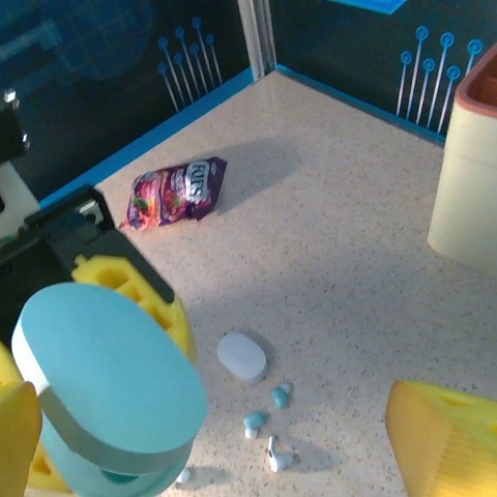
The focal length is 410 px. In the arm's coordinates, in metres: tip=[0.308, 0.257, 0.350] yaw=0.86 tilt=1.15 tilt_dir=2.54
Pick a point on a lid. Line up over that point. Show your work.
Lid: pixel (108, 373)
Spot straight below the gripper: below the picture
Gap right in the picture ~ -0.027 m
Gap up in the picture ~ 0.008 m
Picture right, in the arm's axes = (cos(yaw), sin(yaw)) = (cos(0.86), sin(0.86)) = (0.652, 0.758)
Picture up, in the arm's axes = (-sin(yaw), cos(yaw)) = (-0.758, 0.652)
Move = gap right * picture right + gap up * picture up = -0.027 * (0.652, 0.758) + 0.008 * (-0.758, 0.652) = (-0.024, -0.015) m
New position = tip + move = (0.308, 0.257) + (-0.024, -0.015) = (0.284, 0.242) m
Distance to move = sqrt((-0.024)**2 + (-0.015)**2) = 0.028 m
Already lined up (within 0.02 m)? 0.028 >= 0.02, so no
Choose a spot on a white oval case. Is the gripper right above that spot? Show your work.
White oval case: pixel (241, 355)
Spot straight below the gripper: below the picture
Gap right in the picture ~ -0.042 m
Gap up in the picture ~ 0.156 m
Picture right, in the arm's axes = (cos(yaw), sin(yaw)) = (cos(0.86), sin(0.86)) = (0.652, 0.758)
Picture up, in the arm's axes = (-sin(yaw), cos(yaw)) = (-0.758, 0.652)
Move = gap right * picture right + gap up * picture up = -0.042 * (0.652, 0.758) + 0.156 * (-0.758, 0.652) = (-0.146, 0.070) m
New position = tip + move = (0.308, 0.257) + (-0.146, 0.070) = (0.162, 0.327) m
Distance to move = sqrt((-0.146)**2 + 0.070**2) = 0.162 m
Lined up (within 0.02 m)? 0.162 >= 0.02, so no
